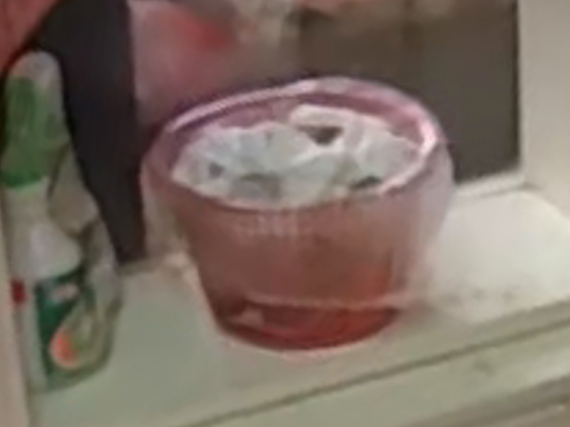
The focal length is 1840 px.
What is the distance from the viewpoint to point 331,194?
1.34 meters

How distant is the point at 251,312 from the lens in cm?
138.7

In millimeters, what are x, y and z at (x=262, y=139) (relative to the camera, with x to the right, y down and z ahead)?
(-16, -55, 1365)

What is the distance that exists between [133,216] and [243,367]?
0.23m

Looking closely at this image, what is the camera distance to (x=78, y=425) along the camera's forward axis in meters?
1.32

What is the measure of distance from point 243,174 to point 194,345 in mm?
150

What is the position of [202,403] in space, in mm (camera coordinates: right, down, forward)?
(-60, 139, 1371)

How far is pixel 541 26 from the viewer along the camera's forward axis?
1.58m

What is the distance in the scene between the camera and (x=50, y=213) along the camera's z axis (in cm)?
134.6

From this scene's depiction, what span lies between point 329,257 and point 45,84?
0.803ft

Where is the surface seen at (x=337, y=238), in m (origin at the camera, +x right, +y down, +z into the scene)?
(0.038, 0.018, 1.354)

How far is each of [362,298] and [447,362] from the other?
0.09 meters

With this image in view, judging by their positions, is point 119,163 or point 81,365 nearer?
point 81,365

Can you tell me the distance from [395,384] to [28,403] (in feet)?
0.92

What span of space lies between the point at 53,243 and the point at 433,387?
1.000ft

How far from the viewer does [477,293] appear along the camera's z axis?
4.880 ft

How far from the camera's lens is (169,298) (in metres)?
1.48

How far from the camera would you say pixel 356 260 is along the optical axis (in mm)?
1375

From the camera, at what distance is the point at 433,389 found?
4.580 feet
